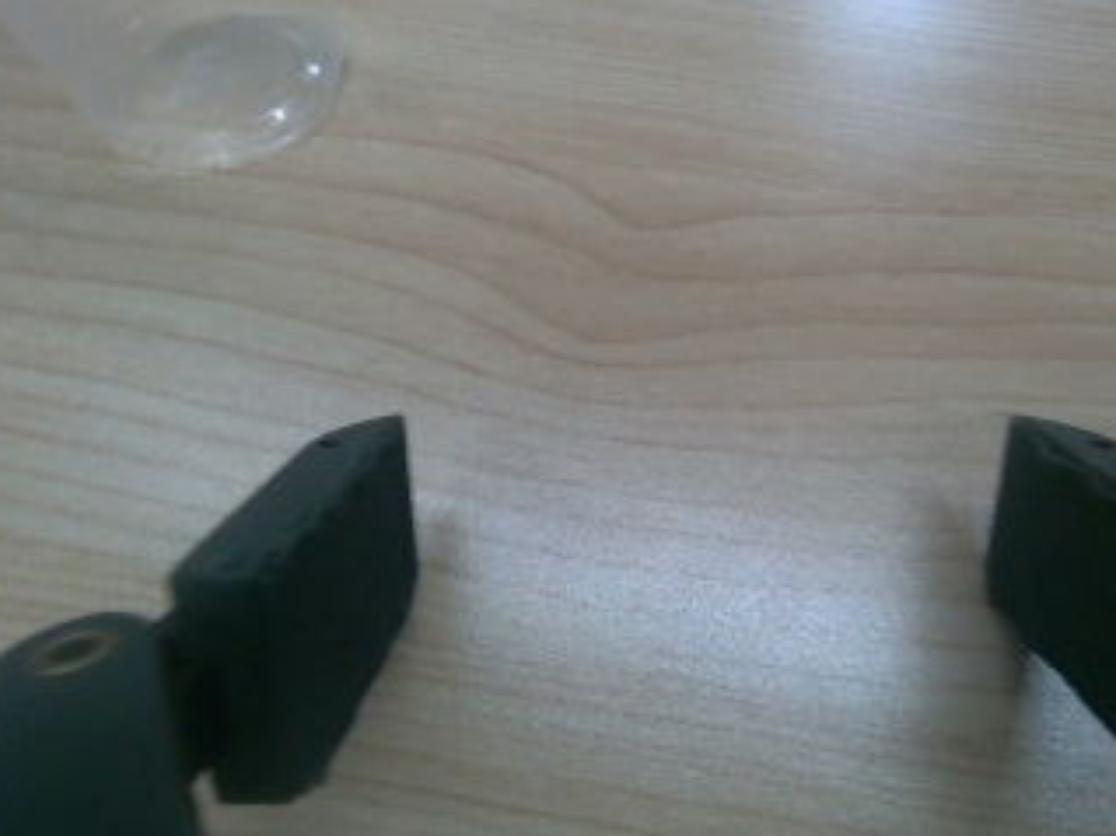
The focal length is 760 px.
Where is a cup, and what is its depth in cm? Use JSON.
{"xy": [201, 85], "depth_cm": 15.1}
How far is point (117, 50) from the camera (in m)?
0.157
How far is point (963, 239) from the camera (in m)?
0.132
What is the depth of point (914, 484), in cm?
11.1
